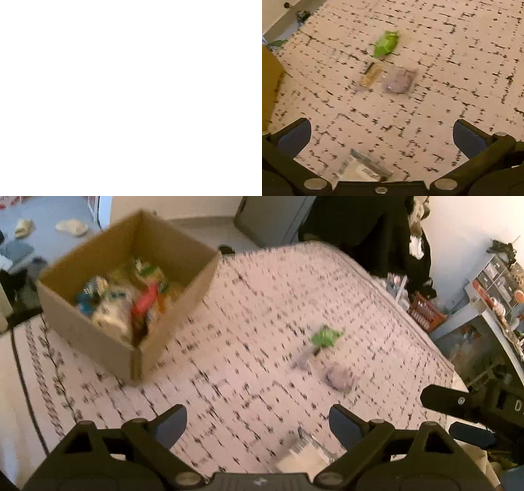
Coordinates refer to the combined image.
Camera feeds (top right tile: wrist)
Operator: Please, the length of the green packet located at (x=386, y=44)?
Robot: 61 millimeters
Operator: Depth to the purple packet located at (x=398, y=80), please.
Robot: 317 millimeters
Operator: Ignore everything else; how wide is the green packet located at (x=386, y=44)?
Robot: 32 millimeters
Operator: How far does the green packet located at (x=386, y=44) lie from the point of view of this shot?
Robot: 371 millimeters
Operator: What's the 3D distance the green packet located at (x=386, y=44) to the bed cover located at (x=478, y=37)?
Robot: 155 millimeters
